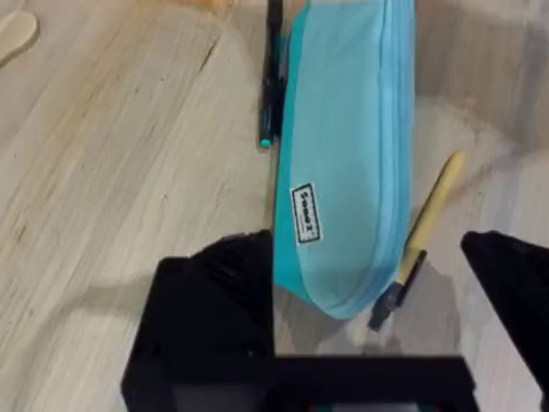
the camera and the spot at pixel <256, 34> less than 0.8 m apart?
Yes.
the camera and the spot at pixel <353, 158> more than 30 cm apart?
No.
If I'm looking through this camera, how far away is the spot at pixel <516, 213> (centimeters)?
Around 30.3 cm.
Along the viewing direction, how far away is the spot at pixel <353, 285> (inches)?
Around 7.9 in.
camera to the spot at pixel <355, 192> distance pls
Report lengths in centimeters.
Around 19.6 cm.
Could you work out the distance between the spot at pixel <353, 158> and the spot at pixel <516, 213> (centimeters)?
Around 17.6 cm.
